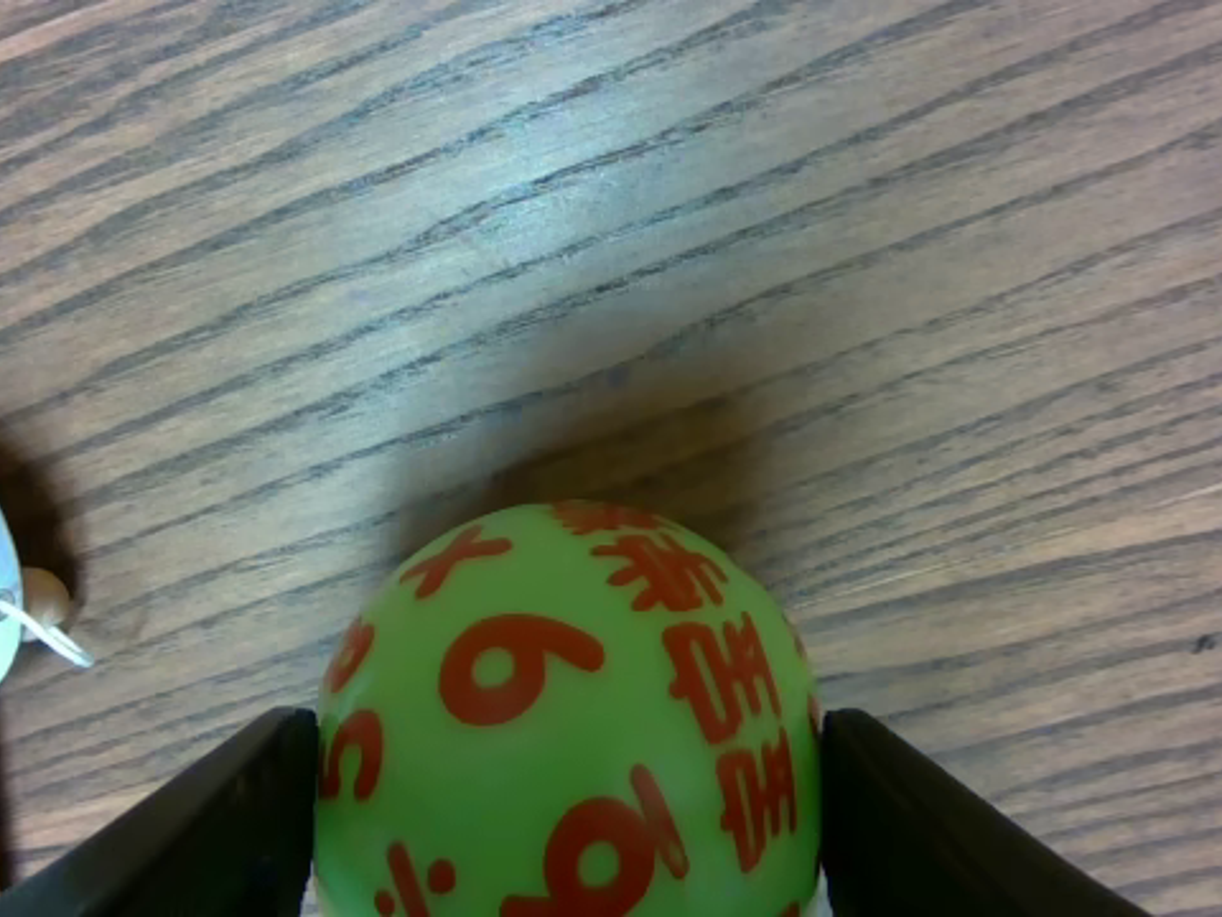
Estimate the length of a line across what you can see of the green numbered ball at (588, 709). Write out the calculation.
Real size: about 5.4 cm
Edge pixels: (319, 709), (815, 709)
Apparent size = 815 - 319 = 496 px
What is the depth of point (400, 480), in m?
0.135
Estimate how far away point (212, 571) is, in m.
0.138
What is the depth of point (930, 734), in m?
0.138
